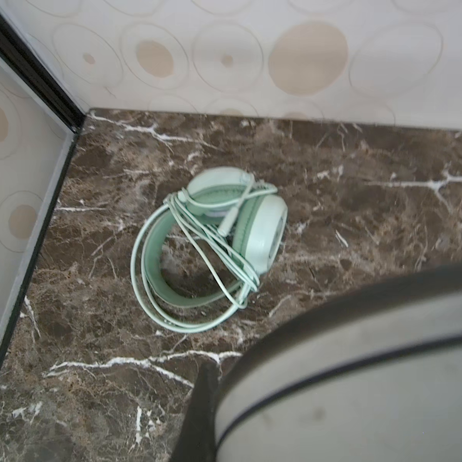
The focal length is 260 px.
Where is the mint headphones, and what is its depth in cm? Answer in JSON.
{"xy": [222, 203], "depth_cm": 31.3}
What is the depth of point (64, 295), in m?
0.402
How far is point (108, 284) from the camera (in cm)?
39.9
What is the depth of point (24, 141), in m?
0.450
